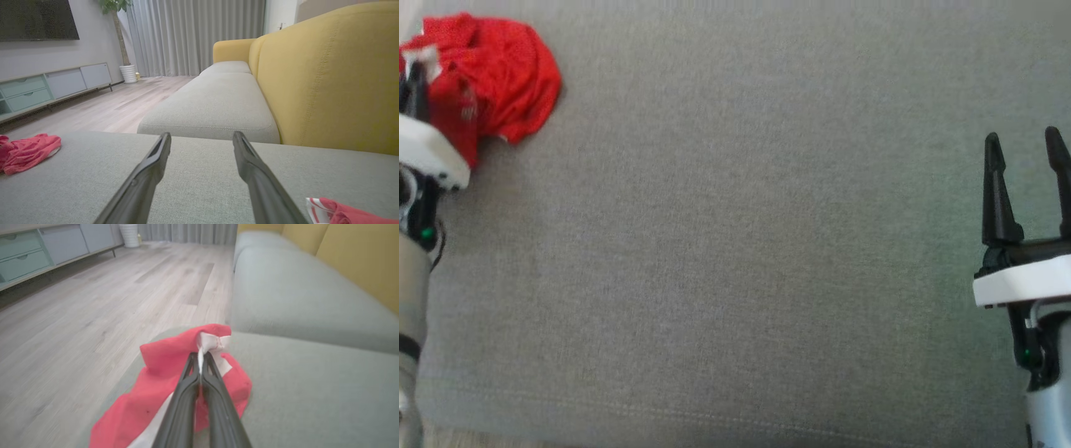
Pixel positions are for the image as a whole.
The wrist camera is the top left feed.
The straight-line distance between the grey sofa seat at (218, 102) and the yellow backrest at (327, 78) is 39 cm.
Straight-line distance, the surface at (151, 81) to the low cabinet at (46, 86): 190 cm.
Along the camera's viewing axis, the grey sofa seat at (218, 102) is 68 cm out.
